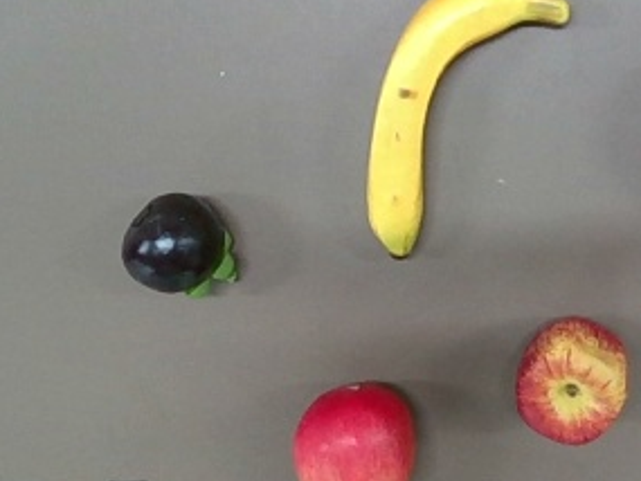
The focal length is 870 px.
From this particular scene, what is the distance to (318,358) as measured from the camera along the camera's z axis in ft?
1.98

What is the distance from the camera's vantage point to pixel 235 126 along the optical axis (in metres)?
0.58

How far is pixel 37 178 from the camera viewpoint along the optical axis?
621mm

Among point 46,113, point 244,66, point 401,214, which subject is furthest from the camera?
point 46,113

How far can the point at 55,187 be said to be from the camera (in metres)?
0.62

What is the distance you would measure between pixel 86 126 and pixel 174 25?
0.299 feet

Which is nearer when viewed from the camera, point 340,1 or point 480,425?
point 340,1

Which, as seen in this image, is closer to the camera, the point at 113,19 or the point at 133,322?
the point at 113,19

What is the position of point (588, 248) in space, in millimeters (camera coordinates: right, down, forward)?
(172, 5, 544)

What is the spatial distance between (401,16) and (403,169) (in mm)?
99

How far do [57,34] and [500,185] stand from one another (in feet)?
1.00

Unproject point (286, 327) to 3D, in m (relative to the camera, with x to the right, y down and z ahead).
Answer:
(-0.020, 0.057, 0.604)

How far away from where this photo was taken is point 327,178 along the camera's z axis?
57.5 cm

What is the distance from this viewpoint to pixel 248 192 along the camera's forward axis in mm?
589

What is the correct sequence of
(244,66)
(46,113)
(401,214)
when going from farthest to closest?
1. (46,113)
2. (244,66)
3. (401,214)

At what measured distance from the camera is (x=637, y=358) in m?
0.55

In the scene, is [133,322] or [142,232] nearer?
[142,232]

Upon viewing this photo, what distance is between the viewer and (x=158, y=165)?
599 mm

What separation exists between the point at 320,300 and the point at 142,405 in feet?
0.49

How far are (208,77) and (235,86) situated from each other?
0.061 feet

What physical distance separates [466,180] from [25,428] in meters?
0.36

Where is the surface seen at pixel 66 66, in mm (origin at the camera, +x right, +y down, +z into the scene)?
(-164, -116, 599)

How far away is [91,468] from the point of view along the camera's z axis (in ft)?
2.17
